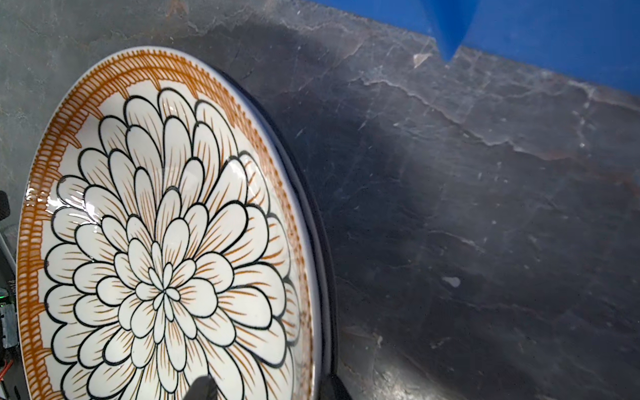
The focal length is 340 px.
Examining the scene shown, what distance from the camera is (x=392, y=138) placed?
0.14 m

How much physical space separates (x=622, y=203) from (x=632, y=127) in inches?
0.79

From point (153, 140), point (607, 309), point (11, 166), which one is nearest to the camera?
point (607, 309)

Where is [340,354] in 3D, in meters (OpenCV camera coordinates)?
(0.007, 0.060, 0.142)

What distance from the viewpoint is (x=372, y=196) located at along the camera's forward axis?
14.0 cm

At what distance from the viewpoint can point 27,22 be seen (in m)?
0.29

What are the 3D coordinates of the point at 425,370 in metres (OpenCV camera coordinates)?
(0.037, 0.058, 0.129)

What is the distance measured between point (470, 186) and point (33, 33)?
0.38 m

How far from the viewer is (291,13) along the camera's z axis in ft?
0.52

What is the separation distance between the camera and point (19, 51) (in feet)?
0.96

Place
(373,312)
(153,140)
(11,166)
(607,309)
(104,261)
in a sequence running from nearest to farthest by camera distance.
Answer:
(607,309), (373,312), (153,140), (104,261), (11,166)

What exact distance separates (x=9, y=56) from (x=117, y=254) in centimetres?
28.9

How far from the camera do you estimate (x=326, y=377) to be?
0.09 metres

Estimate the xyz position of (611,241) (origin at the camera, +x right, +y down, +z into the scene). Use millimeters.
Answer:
(81, 11, 111)

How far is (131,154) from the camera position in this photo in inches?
6.56

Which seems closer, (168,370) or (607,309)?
(607,309)

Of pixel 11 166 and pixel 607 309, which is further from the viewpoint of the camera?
pixel 11 166

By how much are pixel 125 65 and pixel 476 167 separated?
14.6 centimetres

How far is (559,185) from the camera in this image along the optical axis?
116 mm

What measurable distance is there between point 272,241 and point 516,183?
0.282ft

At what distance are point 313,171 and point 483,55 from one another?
0.07 meters

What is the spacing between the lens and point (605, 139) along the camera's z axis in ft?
0.37

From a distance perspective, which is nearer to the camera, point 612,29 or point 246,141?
point 612,29
